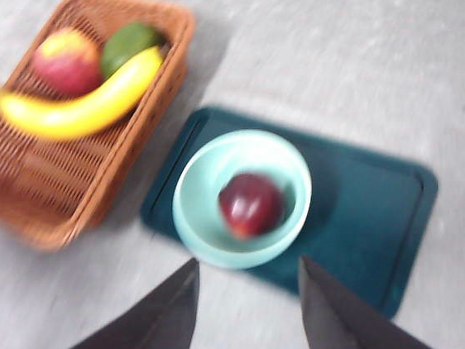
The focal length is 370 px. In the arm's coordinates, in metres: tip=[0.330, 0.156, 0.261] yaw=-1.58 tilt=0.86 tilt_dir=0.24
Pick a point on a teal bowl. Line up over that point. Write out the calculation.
Teal bowl: at (258, 151)
Where the gripper would land: (318, 328)
Gap right in the image ≈ -0.040 m
Gap up in the image ≈ 0.154 m
Image right, in the arm's axes = (cos(yaw), sin(yaw)) = (cos(-1.58), sin(-1.58)) = (-0.009, -1.000)
Image up, in the arm's axes = (-sin(yaw), cos(yaw)) = (1.000, -0.009)
Move = gap right × image right + gap up × image up = -0.040 × (-0.009, -1.000) + 0.154 × (1.000, -0.009) = (0.154, 0.039) m
Goal = tip + move = (0.330, 0.156) + (0.154, 0.039) = (0.484, 0.195) m
Length of the move = √(0.154² + 0.039²) = 0.159 m
Lined up already (within 0.02 m)? 0.159 ≥ 0.02, so no
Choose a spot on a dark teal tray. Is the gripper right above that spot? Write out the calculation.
Dark teal tray: at (371, 201)
Where the gripper would land: (318, 328)
Gap right in the image ≈ 0.059 m
Gap up in the image ≈ 0.110 m
Image right, in the arm's axes = (cos(yaw), sin(yaw)) = (cos(-1.58), sin(-1.58)) = (-0.009, -1.000)
Image up, in the arm's axes = (-sin(yaw), cos(yaw)) = (1.000, -0.009)
Move = gap right × image right + gap up × image up = 0.059 × (-0.009, -1.000) + 0.110 × (1.000, -0.009) = (0.109, -0.060) m
Goal = tip + move = (0.330, 0.156) + (0.109, -0.060) = (0.439, 0.096) m
Length of the move = √(0.109² + (-0.060)²) = 0.124 m
Lined up (within 0.02 m)? 0.124 ≥ 0.02, so no
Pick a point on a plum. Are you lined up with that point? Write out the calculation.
Plum: at (251, 199)
Where the gripper would land: (318, 328)
Gap right in the image ≈ -0.043 m
Gap up in the image ≈ 0.097 m
Image right, in the arm's axes = (cos(yaw), sin(yaw)) = (cos(-1.58), sin(-1.58)) = (-0.009, -1.000)
Image up, in the arm's axes = (-sin(yaw), cos(yaw)) = (1.000, -0.009)
Move = gap right × image right + gap up × image up = -0.043 × (-0.009, -1.000) + 0.097 × (1.000, -0.009) = (0.097, 0.042) m
Goal = tip + move = (0.330, 0.156) + (0.097, 0.042) = (0.427, 0.198) m
Length of the move = √(0.097² + 0.042²) = 0.106 m
Lined up (within 0.02 m)? 0.106 ≥ 0.02, so no
